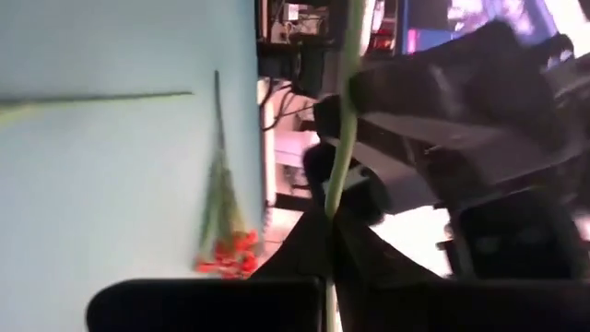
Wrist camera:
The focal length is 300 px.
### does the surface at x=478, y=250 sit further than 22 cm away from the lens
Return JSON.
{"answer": false}

